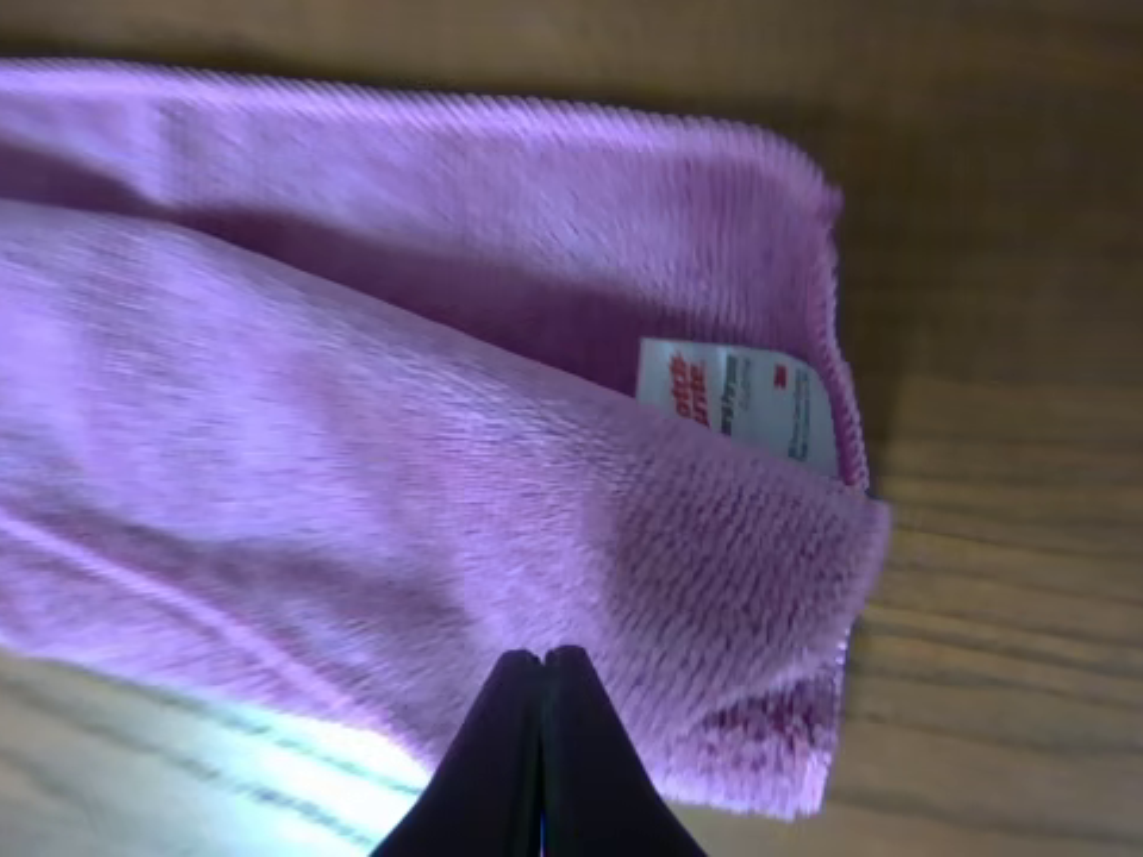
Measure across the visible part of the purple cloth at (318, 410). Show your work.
Physical span: about 12.2 cm
Edges: (281, 707), (358, 91)
Span in the image = sqrt((358 - 281)^2 + (707 - 91)^2) = 621 px
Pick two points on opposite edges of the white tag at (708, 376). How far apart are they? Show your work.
Physical span: about 3.6 cm
Edges: (640, 350), (831, 424)
Span in the image = sqrt((831 - 640)^2 + (424 - 350)^2) = 205 px
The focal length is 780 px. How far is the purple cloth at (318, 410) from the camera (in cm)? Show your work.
Depth = focal length * physical span / span in the image = 780 * 12.2 / 621 = 15.3 cm
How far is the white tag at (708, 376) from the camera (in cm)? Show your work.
Depth = focal length * physical span / span in the image = 780 * 3.6 / 205 = 13.7 cm
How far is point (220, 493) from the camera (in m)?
0.151
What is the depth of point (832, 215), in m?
0.137
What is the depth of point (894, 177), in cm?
13.7
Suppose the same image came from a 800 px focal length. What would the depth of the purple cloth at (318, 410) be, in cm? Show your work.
Depth = focal length * physical span / span in the image = 800 * 12.2 / 621 = 15.7 cm
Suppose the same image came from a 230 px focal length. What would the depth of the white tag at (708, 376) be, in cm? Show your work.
Depth = focal length * physical span / span in the image = 230 * 3.6 / 205 = 4.0 cm
